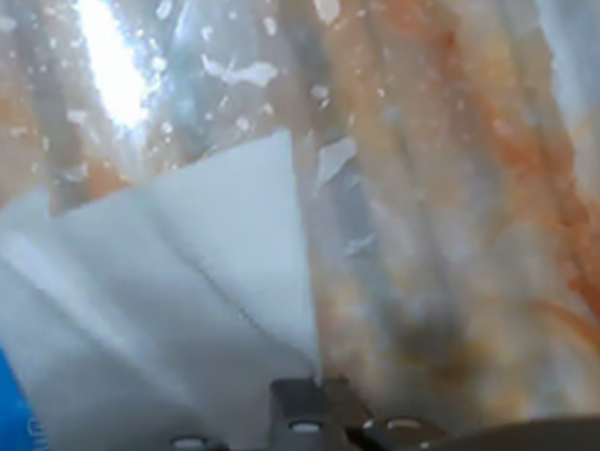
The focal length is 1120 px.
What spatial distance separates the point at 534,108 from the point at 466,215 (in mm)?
43

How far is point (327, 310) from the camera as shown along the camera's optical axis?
0.39m

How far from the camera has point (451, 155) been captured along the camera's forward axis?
0.40 metres

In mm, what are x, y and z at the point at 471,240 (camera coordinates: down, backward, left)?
(5, -398, -57)

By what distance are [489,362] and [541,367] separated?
0.058ft

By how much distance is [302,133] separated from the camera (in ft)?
1.27

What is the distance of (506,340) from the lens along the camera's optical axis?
401mm

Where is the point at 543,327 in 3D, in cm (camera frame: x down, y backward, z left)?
(3.4, -40.3, -8.1)

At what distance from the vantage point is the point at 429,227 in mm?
395

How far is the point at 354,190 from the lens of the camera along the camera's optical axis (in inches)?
15.40

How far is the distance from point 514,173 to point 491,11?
0.06 meters

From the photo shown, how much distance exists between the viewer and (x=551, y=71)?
0.40 m

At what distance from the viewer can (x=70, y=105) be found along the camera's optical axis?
375 mm

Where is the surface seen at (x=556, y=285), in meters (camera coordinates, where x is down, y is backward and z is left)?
(0.020, -0.403, -0.086)

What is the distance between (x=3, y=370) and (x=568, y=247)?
19.7 cm

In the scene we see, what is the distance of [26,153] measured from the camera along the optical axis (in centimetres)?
37.3
